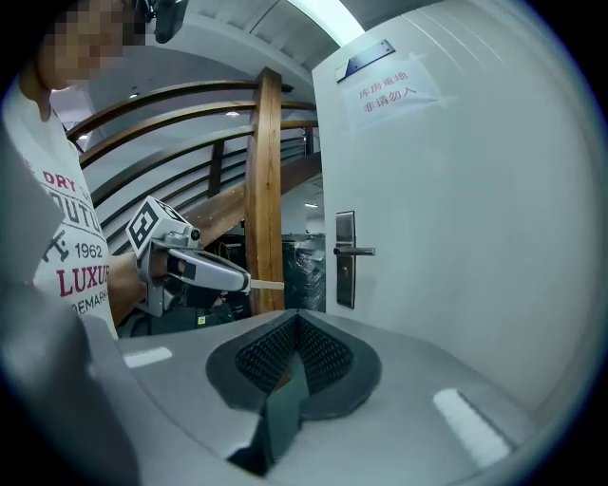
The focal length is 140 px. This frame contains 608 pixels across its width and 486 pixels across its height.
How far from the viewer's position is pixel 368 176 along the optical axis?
0.410 m

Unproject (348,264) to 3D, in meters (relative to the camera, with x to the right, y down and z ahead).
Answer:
(0.154, 0.077, 0.473)

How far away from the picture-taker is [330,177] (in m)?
0.521

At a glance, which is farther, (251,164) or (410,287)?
(251,164)

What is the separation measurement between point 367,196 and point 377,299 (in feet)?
1.071

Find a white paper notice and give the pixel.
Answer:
[390,93]

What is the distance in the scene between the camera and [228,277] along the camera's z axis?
165 millimetres

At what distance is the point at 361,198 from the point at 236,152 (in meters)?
2.278

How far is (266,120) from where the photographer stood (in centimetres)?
69.3

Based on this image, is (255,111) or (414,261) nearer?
(414,261)

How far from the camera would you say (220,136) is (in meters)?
0.581

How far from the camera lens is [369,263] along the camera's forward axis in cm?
42.5

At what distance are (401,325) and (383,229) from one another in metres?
0.292

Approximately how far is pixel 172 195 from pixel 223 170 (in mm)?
792

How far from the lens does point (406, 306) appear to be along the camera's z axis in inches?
13.17

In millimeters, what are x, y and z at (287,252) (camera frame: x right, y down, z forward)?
(-133, 96, 1221)

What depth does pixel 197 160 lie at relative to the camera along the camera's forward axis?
158.6 centimetres

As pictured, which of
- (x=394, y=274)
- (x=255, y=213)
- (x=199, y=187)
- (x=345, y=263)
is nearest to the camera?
(x=394, y=274)
